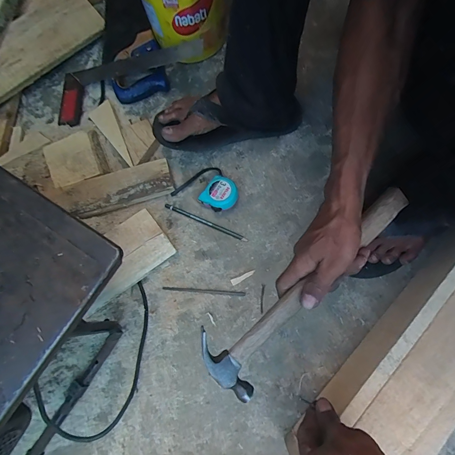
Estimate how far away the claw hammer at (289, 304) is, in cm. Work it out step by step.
Edge pixels: (392, 187), (228, 389)
Actual span across the view ≈ 31.5 cm
Span in the image = √((392 − 228)² + (389 − 187)²) = 260 px
Focal length ≈ 310 px
Depth = focal length × actual span / span in the image = 310 × 31.5 / 260 = 37.6 cm
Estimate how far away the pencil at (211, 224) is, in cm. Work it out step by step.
Edge pixels: (165, 204), (247, 240)
Actual span across the view ≈ 16.2 cm
Span in the image = √((247 − 165)² + (240 − 204)²) = 90 px
Depth = focal length × actual span / span in the image = 310 × 16.2 / 90 = 55.8 cm
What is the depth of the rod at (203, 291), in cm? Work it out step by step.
Edge pixels: (162, 288), (245, 294)
Actual span across the view ≈ 14.4 cm
Span in the image = √((245 − 162)² + (294 − 288)²) = 83 px
Depth = focal length × actual span / span in the image = 310 × 14.4 / 83 = 53.8 cm
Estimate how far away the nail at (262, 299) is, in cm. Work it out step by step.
Edge pixels: (263, 283), (261, 313)
Actual span across the view ≈ 5.0 cm
Span in the image = √((263 − 261)² + (313 − 283)²) = 30 px
Depth = focal length × actual span / span in the image = 310 × 5.0 / 30 = 51.7 cm
